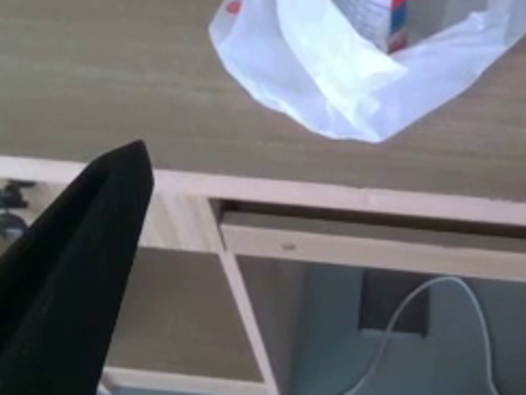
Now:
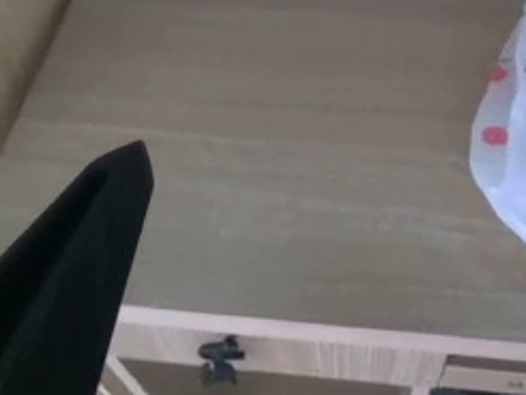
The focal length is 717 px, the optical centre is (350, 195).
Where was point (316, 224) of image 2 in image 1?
[84, 85]
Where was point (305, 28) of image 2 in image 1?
out of view
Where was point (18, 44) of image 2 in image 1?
out of view
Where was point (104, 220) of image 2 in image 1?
on the gripper
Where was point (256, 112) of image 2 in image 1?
out of view
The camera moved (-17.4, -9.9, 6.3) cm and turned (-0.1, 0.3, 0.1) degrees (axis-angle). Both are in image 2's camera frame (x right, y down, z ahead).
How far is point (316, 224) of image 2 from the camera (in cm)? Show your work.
In image 1: (84, 85)
Lens distortion: small
Corrected for the turn = (84, 85) rotated by (0.1, -0.3, -0.1) degrees = (79, 84)
Parallax in x = 79 - 316 = -237 px
Pixels from centre = 79 - 350 = -271 px
Depth = (focal length * move right - pixels from centre * move ahead) / parallax = (717 * (-17.4) - (-271) * 6.3) / (-237) = (-12475.8 - (-1707.3)) / (-237) = -10768.5 / (-237) = 45.4 cm
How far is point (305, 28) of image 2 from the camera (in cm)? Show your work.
In image 1: out of view, so can't triangulate
Depth by eye ~ 54.5 cm
